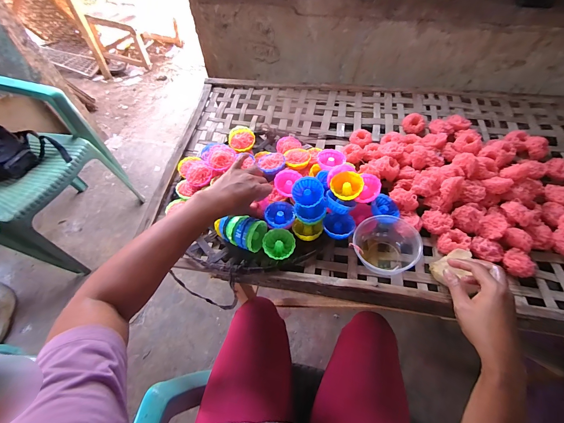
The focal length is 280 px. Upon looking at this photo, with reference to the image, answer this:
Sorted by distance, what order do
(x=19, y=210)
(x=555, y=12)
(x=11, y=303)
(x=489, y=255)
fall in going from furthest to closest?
(x=11, y=303), (x=19, y=210), (x=555, y=12), (x=489, y=255)

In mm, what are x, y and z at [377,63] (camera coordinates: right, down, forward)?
(302, -468, 898)

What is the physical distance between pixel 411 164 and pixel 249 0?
0.683m

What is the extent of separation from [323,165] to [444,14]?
0.563 metres

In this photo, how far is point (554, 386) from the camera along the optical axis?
86.9 centimetres

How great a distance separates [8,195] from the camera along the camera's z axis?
100.8 centimetres

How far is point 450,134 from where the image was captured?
678 millimetres

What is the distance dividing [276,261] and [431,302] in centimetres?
27.7

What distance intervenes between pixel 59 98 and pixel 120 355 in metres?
1.142

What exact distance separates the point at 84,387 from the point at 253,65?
103.7 cm

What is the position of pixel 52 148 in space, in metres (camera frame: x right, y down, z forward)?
(-0.912, -0.249, 1.127)

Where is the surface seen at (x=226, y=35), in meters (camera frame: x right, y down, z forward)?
(-0.186, -0.589, 0.958)

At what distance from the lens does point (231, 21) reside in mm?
917

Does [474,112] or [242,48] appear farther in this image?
[242,48]

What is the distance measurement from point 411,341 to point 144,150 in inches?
66.87

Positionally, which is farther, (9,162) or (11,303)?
(11,303)

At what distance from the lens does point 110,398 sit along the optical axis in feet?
0.823

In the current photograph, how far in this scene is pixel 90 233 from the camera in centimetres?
140.0

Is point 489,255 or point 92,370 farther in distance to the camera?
point 489,255

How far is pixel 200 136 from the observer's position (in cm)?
75.6

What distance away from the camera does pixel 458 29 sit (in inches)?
30.41

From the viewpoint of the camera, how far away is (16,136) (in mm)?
1107

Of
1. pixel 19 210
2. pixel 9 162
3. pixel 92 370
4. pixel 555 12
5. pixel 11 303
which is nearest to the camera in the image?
pixel 92 370
